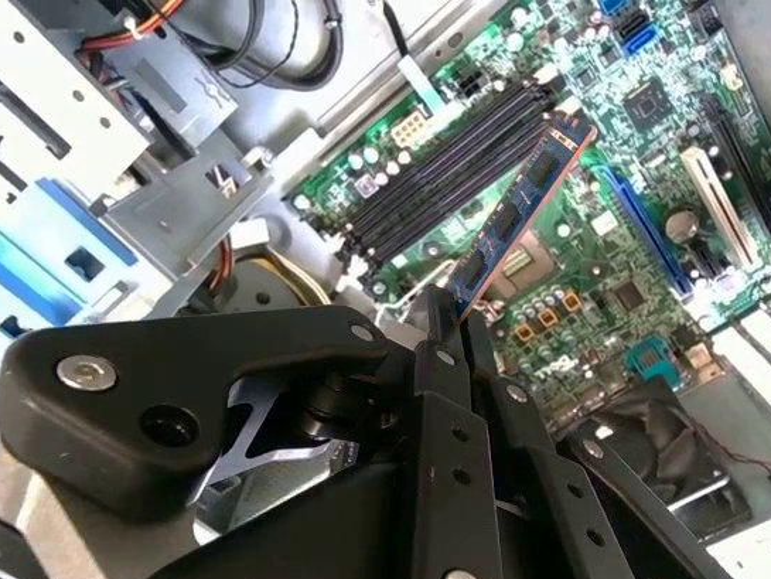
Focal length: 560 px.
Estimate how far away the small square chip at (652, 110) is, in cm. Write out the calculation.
Actual size: about 2.2 cm
Edges: (638, 89), (660, 122)
Size in the image = sqrt((660 - 638)^2 + (122 - 89)^2) = 40 px
Distance from the camera = focal length * actual size / size in the image = 560 * 2.2 / 40 = 30.8 cm
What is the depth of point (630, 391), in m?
0.347
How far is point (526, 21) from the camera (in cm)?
29.1
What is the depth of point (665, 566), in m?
0.093
